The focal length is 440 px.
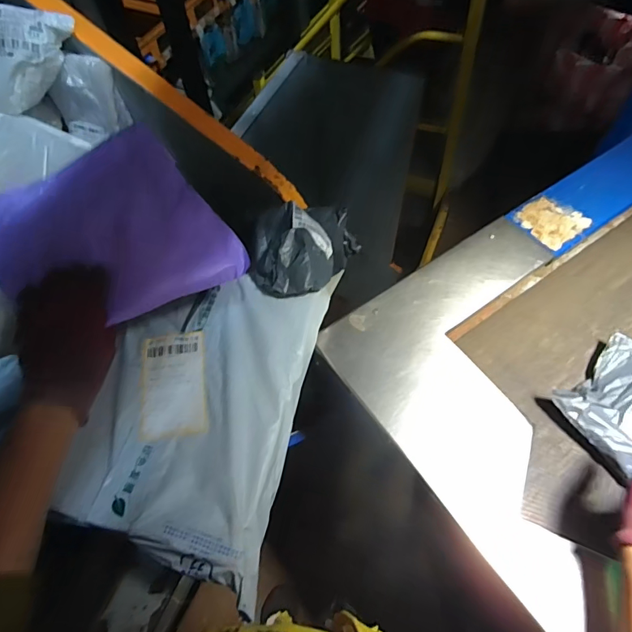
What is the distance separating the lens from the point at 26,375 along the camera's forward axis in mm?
427

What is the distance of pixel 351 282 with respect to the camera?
1.731 m

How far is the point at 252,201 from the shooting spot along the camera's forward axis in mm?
649

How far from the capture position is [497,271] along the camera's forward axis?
2.214 ft

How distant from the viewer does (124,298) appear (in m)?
0.463

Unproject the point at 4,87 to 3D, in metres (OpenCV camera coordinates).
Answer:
(-0.395, -0.290, 0.544)

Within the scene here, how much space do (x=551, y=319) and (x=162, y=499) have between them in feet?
1.917

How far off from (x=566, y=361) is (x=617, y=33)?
1917mm

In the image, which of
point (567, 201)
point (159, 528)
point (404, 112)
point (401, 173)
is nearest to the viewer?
point (159, 528)

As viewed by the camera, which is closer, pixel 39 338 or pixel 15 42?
pixel 39 338

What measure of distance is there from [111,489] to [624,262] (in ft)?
2.602

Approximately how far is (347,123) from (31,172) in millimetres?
1122

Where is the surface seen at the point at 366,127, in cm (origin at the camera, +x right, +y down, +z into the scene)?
(16.8, -63.2, 146.1)

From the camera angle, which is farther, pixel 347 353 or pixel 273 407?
pixel 347 353

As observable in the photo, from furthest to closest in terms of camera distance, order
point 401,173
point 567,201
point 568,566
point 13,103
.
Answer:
point 401,173 > point 567,201 > point 13,103 > point 568,566

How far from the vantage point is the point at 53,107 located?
645 mm

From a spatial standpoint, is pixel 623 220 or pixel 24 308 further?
pixel 623 220

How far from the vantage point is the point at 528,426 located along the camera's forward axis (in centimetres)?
56.2

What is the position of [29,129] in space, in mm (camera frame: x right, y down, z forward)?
(-376, -246, 566)

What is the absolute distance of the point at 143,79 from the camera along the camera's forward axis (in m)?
0.595

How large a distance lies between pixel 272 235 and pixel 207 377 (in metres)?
0.227

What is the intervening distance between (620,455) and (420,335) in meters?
0.270

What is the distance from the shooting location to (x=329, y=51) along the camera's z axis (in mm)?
2328
